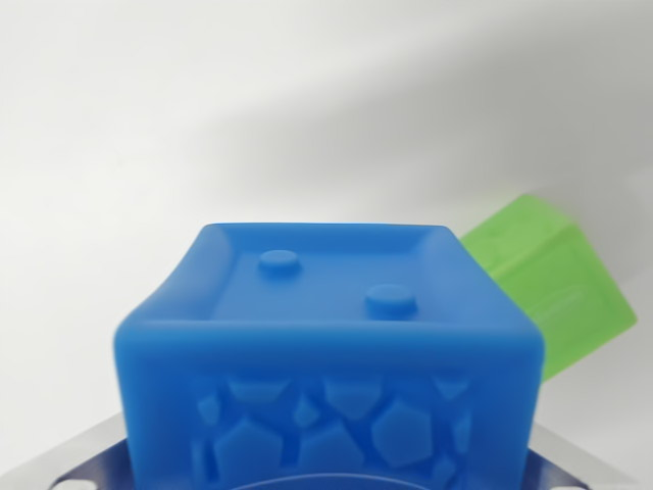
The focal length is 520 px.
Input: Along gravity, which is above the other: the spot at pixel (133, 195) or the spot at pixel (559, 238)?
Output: spot at pixel (559, 238)
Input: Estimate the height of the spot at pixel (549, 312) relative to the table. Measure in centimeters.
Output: 4.9
